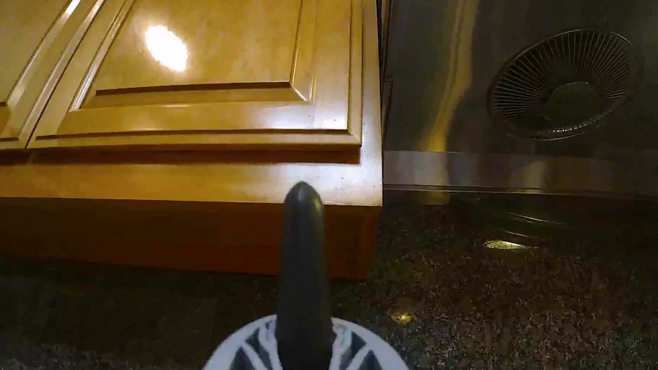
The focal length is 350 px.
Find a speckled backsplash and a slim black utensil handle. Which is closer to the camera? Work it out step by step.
Speckled backsplash: at (584, 352), depth ≈ 50.6 cm
Slim black utensil handle: at (303, 312), depth ≈ 10.3 cm
Compare the depths: 10.3 < 50.6
Answer: slim black utensil handle
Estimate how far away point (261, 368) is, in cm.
8.9
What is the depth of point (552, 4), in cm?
33.7
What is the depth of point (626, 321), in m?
0.51
